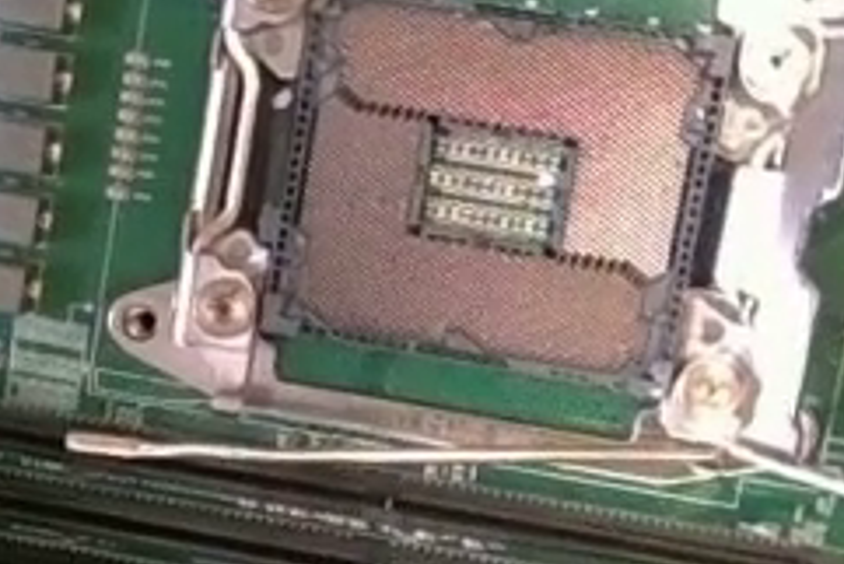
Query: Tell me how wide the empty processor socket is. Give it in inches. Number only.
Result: 2.3
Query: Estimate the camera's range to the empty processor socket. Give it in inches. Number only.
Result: 7.7
